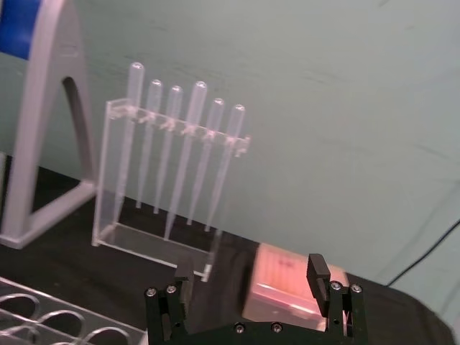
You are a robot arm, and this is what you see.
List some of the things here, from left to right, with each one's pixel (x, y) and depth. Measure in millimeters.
1. clear acrylic rack: [28, 316]; 262 mm
2. grey plastic stand: [57, 58]; 299 mm
3. clear plastic pipette: [136, 70]; 295 mm
4. clear plastic pipette: [154, 98]; 304 mm
5. clear acrylic rack: [164, 192]; 836 mm
6. clear plastic pipette: [175, 95]; 296 mm
7. clear plastic pipette: [198, 98]; 296 mm
8. clear plastic pipette: [215, 116]; 301 mm
9. clear plastic pipette: [238, 112]; 292 mm
10. pink pipette tip box: [279, 290]; 308 mm

